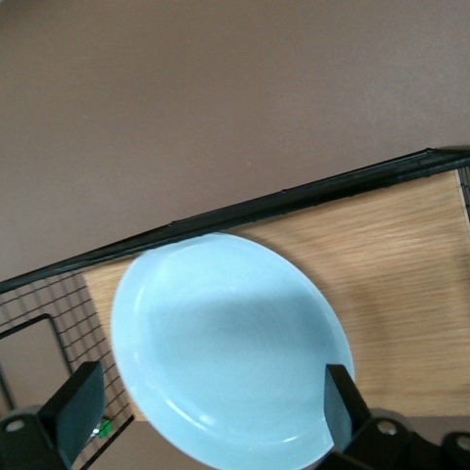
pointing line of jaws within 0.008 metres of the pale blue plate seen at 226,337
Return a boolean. False
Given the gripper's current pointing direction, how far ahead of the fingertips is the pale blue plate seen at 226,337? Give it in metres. 0.093 metres.
